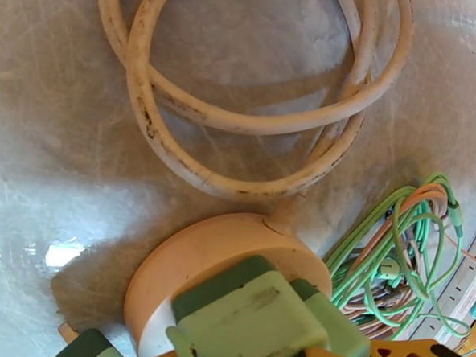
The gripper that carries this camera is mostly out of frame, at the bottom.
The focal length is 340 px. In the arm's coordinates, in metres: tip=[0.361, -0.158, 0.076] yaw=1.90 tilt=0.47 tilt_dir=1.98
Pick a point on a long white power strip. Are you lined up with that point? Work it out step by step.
Long white power strip: pixel (471, 277)
Spot straight below the gripper: (250, 355)
Error right in the image ≈ 0.318 m
Error up in the image ≈ -0.142 m (measured parallel to the ground, though from here the point appears above the landing spot)
Image right, in the arm's axes = (cos(yaw), sin(yaw)) = (cos(1.90), sin(1.90)) = (-0.323, 0.946)
Image up, in the arm's axes = (-sin(yaw), cos(yaw)) = (-0.946, -0.323)
Move = error right × image right + error up × image up = 0.318 × (-0.323, 0.946) + (-0.142) × (-0.946, -0.323) = (0.032, 0.347) m
Target = tip + move = (0.361, -0.158) + (0.032, 0.347) = (0.393, 0.189) m
Distance to move = √(0.032² + 0.347²) = 0.348 m
Lined up (within 0.02 m)? 0.348 ≥ 0.02, so no
